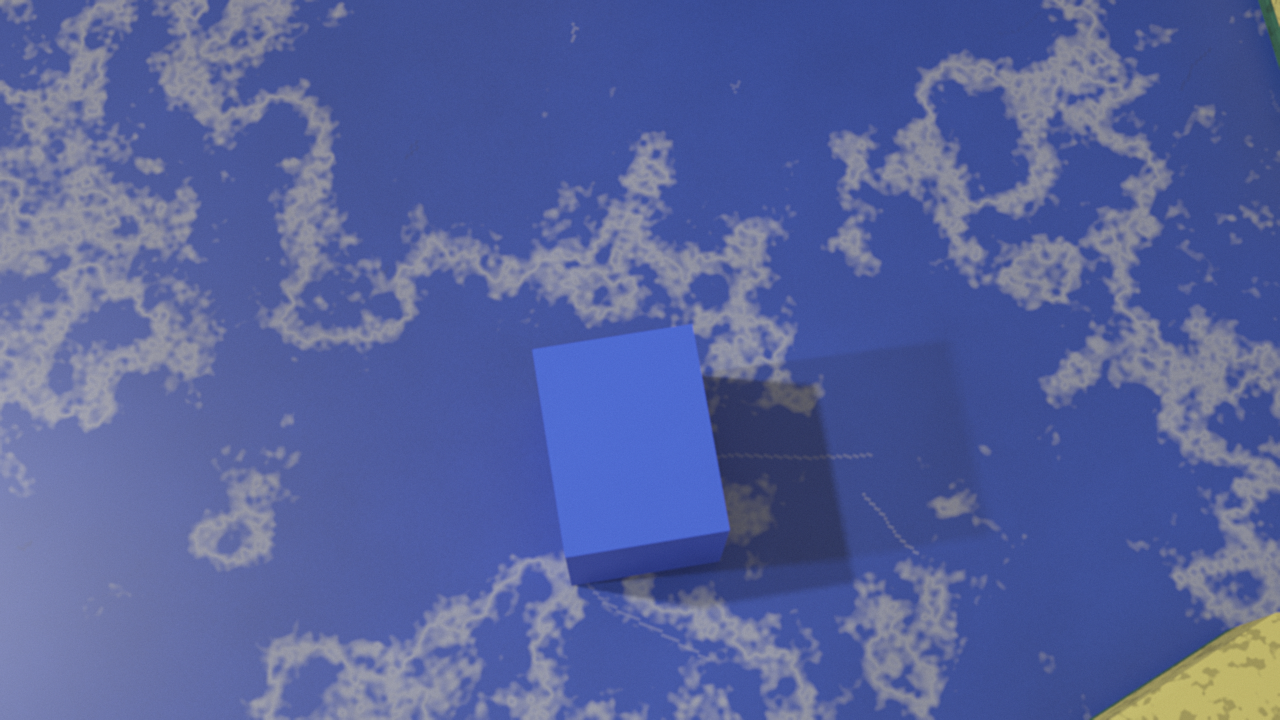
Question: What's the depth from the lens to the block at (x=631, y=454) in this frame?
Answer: 37.9 cm

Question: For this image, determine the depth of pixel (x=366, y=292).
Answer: 43.3 cm

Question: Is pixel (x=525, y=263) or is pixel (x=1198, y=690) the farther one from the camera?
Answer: pixel (x=525, y=263)

